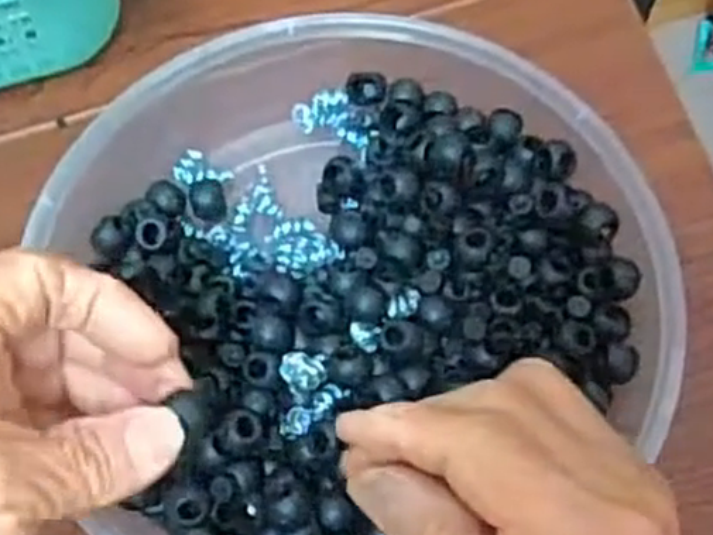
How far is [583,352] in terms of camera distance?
0.362 m

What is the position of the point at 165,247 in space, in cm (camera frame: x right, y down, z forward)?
(-7.1, -0.7, 37.9)

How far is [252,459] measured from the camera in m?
0.344

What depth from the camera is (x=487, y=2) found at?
44.7 centimetres

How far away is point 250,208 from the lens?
1.320 feet

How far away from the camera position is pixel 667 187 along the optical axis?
412 millimetres

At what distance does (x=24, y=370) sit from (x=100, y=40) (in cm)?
19.6

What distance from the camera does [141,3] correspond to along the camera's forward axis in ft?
1.493

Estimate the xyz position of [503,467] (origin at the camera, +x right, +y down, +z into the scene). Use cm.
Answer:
(3.4, 4.6, 23.1)

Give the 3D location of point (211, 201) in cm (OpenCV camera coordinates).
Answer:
(-5.7, -2.5, 40.1)

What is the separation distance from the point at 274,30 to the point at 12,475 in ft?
0.731

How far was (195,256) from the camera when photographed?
1.255 ft

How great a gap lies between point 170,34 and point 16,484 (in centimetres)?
26.2

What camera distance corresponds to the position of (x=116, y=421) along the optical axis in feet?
0.868

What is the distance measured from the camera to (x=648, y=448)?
0.328 metres

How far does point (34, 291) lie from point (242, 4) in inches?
9.23

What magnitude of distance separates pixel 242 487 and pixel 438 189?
0.128m

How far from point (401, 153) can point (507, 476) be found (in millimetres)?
182
